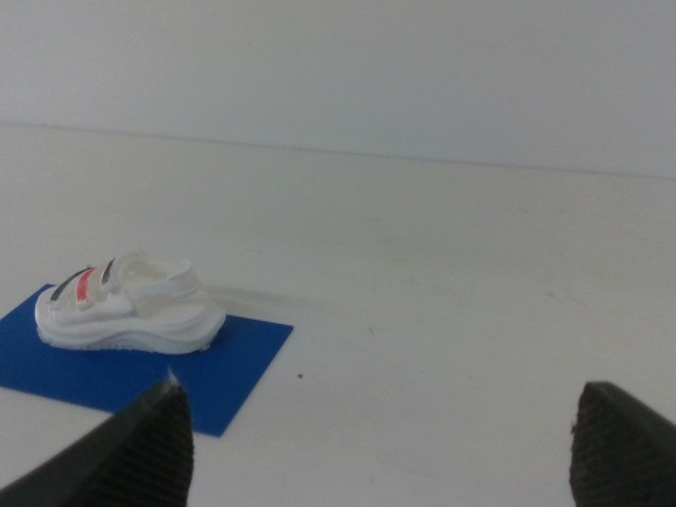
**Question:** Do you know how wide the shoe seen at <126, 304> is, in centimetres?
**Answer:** Around 6 centimetres.

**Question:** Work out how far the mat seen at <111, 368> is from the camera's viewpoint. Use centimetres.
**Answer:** Around 38 centimetres.

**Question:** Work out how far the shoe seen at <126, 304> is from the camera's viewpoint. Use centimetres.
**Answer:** Around 38 centimetres.

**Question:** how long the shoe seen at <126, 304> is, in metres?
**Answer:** Around 0.11 metres.

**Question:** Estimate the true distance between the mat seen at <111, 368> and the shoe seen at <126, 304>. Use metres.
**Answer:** Around 0.04 metres.

